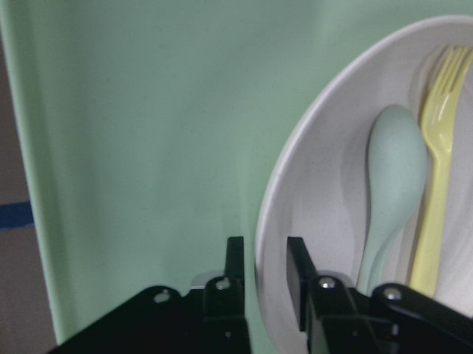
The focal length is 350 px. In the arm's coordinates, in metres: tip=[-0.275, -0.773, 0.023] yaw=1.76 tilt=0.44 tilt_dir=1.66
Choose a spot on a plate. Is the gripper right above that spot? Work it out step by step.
Plate: at (318, 192)
Where the gripper would land: (267, 259)
Gap right in the picture ≈ 0.030 m
Gap up in the picture ≈ 0.027 m
Picture right, in the arm's axes = (cos(yaw), sin(yaw)) = (cos(1.76), sin(1.76)) = (-0.188, 0.982)
Picture up, in the arm's axes = (-sin(yaw), cos(yaw)) = (-0.982, -0.188)
Move = gap right × picture right + gap up × picture up = 0.030 × (-0.188, 0.982) + 0.027 × (-0.982, -0.188) = (-0.032, 0.024) m
Goal = tip + move = (-0.275, -0.773) + (-0.032, 0.024) = (-0.307, -0.749) m
Distance to move = √((-0.032)² + 0.024²) = 0.040 m
Lined up (within 0.02 m)? 0.040 ≥ 0.02, so no
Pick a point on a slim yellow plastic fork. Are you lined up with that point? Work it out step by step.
Slim yellow plastic fork: at (437, 119)
Where the gripper would land: (267, 259)
Gap right in the picture ≈ 0.103 m
Gap up in the picture ≈ 0.058 m
Picture right, in the arm's axes = (cos(yaw), sin(yaw)) = (cos(1.76), sin(1.76)) = (-0.188, 0.982)
Picture up, in the arm's axes = (-sin(yaw), cos(yaw)) = (-0.982, -0.188)
Move = gap right × picture right + gap up × picture up = 0.103 × (-0.188, 0.982) + 0.058 × (-0.982, -0.188) = (-0.076, 0.090) m
Goal = tip + move = (-0.275, -0.773) + (-0.076, 0.090) = (-0.351, -0.683) m
Distance to move = √((-0.076)² + 0.090²) = 0.118 m
Lined up (within 0.02 m)? 0.118 ≥ 0.02, so no
